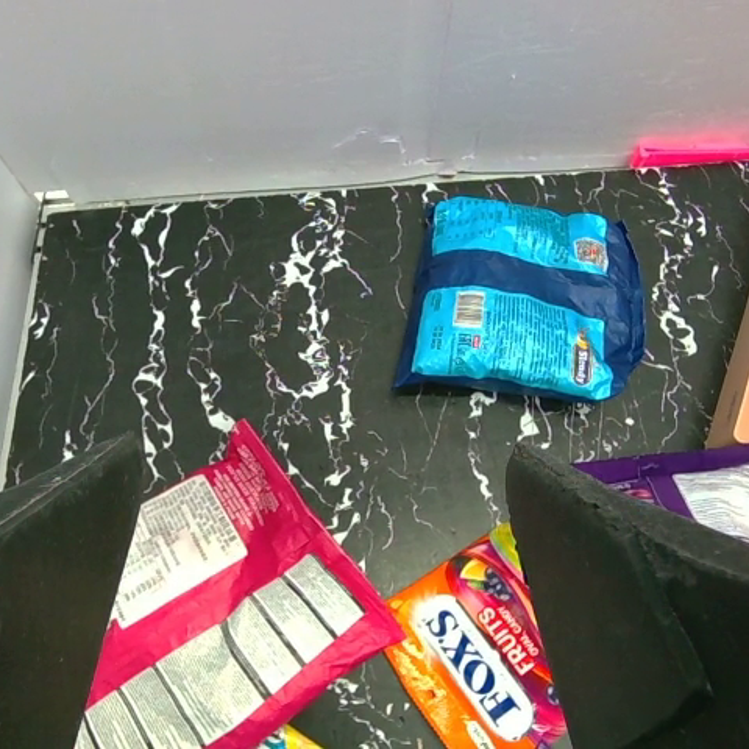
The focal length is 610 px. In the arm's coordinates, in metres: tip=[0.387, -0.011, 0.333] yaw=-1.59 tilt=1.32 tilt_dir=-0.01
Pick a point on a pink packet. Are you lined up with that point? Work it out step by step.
Pink packet: at (244, 609)
Spot straight below the gripper: (338, 595)
Offset right in the image ≈ -0.062 m
Offset up in the image ≈ -0.011 m
Image right, in the arm's axes = (cos(yaw), sin(yaw)) = (cos(-1.59), sin(-1.59)) = (-0.019, -1.000)
Image up, in the arm's axes = (-sin(yaw), cos(yaw)) = (1.000, -0.019)
Move = offset right × image right + offset up × image up = -0.062 × (-0.019, -1.000) + (-0.011) × (1.000, -0.019) = (-0.010, 0.062) m
Target = tip + move = (0.387, -0.011) + (-0.010, 0.062) = (0.377, 0.051) m
Length of the move = √((-0.010)² + 0.062²) = 0.063 m
Lined up (within 0.02 m)? 0.063 ≥ 0.02, so no
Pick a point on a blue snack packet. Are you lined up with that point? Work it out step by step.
Blue snack packet: at (529, 308)
Spot straight below the gripper: (338, 595)
Offset right in the image ≈ 0.150 m
Offset up in the image ≈ 0.208 m
Image right, in the arm's axes = (cos(yaw), sin(yaw)) = (cos(-1.59), sin(-1.59)) = (-0.019, -1.000)
Image up, in the arm's axes = (-sin(yaw), cos(yaw)) = (1.000, -0.019)
Move = offset right × image right + offset up × image up = 0.150 × (-0.019, -1.000) + 0.208 × (1.000, -0.019) = (0.205, -0.154) m
Target = tip + move = (0.387, -0.011) + (0.205, -0.154) = (0.592, -0.165) m
Length of the move = √(0.205² + (-0.154)²) = 0.256 m
Lined up (within 0.02 m)? 0.256 ≥ 0.02, so no
